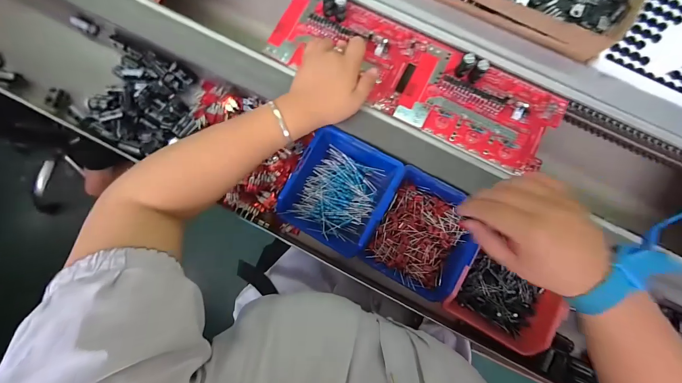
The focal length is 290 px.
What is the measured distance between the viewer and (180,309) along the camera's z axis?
0.204m

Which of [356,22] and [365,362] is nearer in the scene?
[365,362]

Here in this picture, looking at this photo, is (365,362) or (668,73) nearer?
(365,362)

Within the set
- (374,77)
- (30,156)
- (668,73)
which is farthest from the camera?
(30,156)

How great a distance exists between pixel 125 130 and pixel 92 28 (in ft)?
0.676

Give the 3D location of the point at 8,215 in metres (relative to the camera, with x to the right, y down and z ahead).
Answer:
(-1.466, 0.108, 1.268)

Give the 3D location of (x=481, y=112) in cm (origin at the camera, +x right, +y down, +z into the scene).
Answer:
(18.8, -10.6, 38.4)

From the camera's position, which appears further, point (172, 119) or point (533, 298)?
point (172, 119)

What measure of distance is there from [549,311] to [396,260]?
0.584 ft

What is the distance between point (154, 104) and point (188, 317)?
1.161 feet

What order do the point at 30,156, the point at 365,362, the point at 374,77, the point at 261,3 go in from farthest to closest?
the point at 30,156 > the point at 261,3 > the point at 374,77 > the point at 365,362

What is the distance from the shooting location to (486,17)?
39.3 cm

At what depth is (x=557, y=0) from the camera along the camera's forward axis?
344 millimetres

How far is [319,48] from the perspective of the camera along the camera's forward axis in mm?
335

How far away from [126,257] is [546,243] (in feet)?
1.070

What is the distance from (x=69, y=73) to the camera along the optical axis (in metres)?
0.449

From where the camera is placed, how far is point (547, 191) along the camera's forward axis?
256mm

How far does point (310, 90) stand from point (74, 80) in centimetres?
40.9

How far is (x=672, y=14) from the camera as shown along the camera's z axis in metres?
0.379

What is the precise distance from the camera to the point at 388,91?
0.386 meters

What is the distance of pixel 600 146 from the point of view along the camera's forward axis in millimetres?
482

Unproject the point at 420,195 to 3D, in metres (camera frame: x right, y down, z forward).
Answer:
(0.105, 0.005, 0.379)

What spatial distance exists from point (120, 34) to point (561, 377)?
77.2 cm
